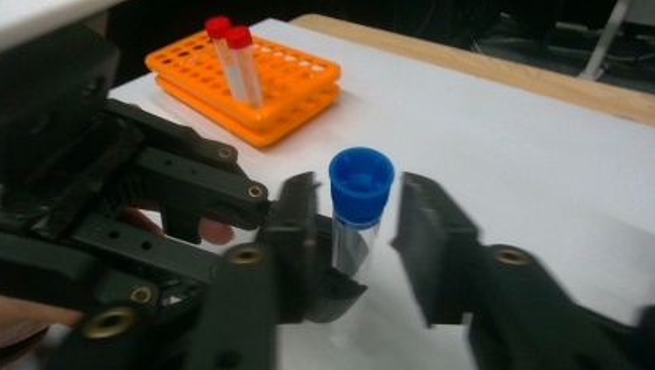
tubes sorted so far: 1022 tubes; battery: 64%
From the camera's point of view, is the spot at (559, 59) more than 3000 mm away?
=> no
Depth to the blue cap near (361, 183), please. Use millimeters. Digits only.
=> 93
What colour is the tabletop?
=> White, with a tan edge
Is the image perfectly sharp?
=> No, it's somewhat blurry
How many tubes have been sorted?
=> So far, 1022 tubes have been sorted.
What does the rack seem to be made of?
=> Plastic
